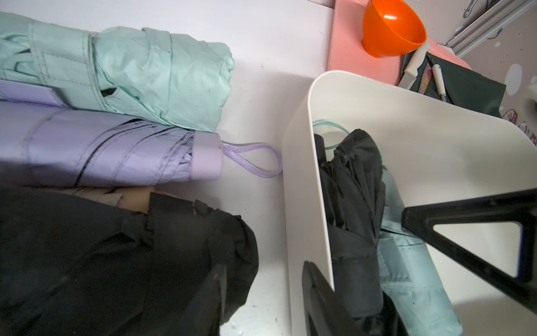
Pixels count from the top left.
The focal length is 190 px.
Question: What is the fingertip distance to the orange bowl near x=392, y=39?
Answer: 36.1 centimetres

